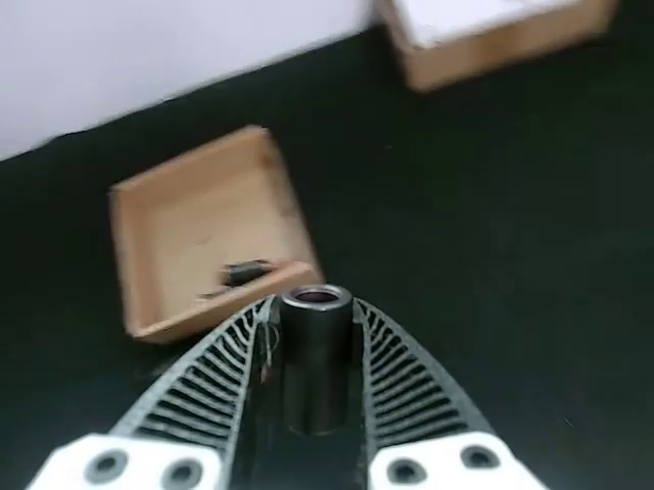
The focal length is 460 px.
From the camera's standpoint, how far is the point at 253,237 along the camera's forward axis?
44.1 cm

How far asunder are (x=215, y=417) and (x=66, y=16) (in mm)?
499

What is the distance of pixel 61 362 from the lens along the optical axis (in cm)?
44.5

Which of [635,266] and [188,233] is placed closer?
[635,266]

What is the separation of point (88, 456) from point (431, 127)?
41.5cm

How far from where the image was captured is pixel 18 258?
1.730ft

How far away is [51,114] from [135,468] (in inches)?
22.76

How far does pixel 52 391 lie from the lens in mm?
434

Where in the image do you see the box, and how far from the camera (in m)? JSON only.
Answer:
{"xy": [174, 219], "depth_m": 0.481}

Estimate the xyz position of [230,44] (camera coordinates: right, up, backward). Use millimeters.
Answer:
(-100, 213, -513)

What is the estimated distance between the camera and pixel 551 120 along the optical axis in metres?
0.403

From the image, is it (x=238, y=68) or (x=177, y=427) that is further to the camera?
(x=238, y=68)

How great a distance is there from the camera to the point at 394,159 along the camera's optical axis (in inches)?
17.10

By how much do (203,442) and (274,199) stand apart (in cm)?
37.9

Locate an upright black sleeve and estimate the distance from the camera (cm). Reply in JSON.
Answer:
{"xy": [315, 357], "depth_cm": 12.3}

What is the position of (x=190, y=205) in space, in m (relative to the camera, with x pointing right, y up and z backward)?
(-0.136, 0.033, -0.483)

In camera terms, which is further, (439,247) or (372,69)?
(372,69)

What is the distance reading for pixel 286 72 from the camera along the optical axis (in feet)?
1.745

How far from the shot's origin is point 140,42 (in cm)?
49.2
